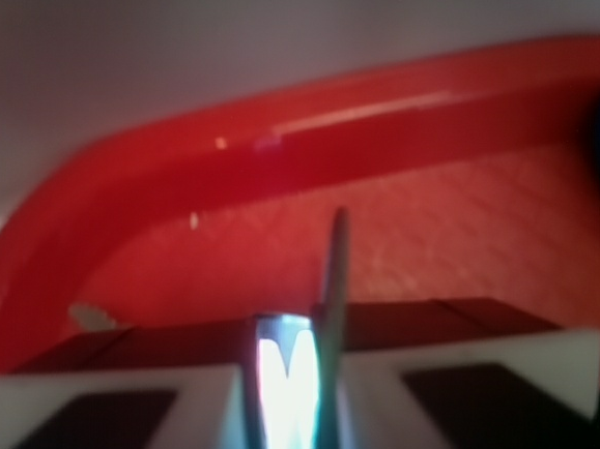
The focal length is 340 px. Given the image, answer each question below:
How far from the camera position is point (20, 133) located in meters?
0.064

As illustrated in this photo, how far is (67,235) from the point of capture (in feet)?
0.226

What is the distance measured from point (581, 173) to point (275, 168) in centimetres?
6.7

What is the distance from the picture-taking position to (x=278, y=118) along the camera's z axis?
6.6cm

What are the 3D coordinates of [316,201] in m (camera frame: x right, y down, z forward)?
(0.004, -0.005, 0.075)

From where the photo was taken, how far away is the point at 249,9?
5.2 centimetres

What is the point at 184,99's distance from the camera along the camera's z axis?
0.066 m

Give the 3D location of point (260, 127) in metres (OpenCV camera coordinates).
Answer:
(-0.008, -0.019, 0.066)

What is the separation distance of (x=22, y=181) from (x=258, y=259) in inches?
2.39

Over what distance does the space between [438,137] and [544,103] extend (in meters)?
0.022

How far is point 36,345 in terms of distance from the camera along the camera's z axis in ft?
0.228

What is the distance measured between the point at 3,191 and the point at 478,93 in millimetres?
110

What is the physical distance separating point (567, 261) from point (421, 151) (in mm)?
38

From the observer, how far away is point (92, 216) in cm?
7.0

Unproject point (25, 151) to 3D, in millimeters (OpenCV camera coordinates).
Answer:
(-59, -16, 68)

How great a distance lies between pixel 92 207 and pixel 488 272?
0.083 m

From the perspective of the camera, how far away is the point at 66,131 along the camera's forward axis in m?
0.066

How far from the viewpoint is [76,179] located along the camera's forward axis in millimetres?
67
